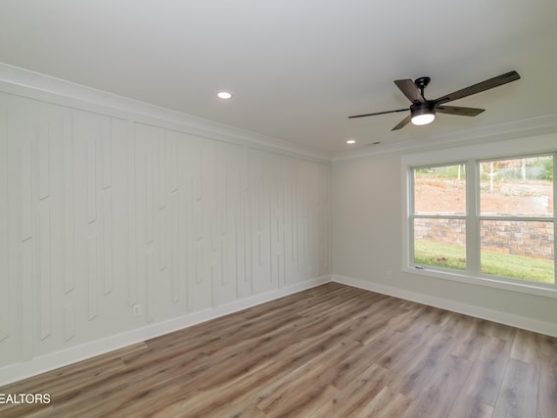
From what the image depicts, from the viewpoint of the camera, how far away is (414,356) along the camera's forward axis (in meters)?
2.69

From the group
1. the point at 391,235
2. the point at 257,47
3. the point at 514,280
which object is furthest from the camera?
the point at 391,235

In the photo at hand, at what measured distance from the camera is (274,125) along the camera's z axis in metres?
3.63

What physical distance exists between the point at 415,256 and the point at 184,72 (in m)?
4.46

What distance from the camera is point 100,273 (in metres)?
2.65

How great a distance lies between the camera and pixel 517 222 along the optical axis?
3.61 metres

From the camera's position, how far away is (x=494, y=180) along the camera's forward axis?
3.80 meters

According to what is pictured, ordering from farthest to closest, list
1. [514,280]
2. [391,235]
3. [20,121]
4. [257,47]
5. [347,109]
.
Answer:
[391,235]
[514,280]
[347,109]
[20,121]
[257,47]

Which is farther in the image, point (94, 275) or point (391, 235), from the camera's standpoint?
point (391, 235)

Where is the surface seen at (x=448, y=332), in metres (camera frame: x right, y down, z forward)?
(2.14, 1.55, 3.25)

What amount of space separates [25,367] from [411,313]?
177 inches

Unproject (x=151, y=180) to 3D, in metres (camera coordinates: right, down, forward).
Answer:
(-1.51, -0.34, 3.01)

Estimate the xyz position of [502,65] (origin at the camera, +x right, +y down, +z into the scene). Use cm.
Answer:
(183, -118, 211)

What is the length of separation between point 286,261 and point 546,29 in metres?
3.97

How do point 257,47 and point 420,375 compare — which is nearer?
point 257,47

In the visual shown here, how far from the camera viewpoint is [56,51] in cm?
192

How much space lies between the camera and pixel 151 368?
2428mm

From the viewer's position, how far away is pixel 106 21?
1.61 metres

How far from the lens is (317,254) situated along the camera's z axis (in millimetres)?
5250

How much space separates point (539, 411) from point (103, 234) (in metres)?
4.12

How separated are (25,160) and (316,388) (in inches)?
128

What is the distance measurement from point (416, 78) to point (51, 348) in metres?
4.20

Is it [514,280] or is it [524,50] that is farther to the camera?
[514,280]
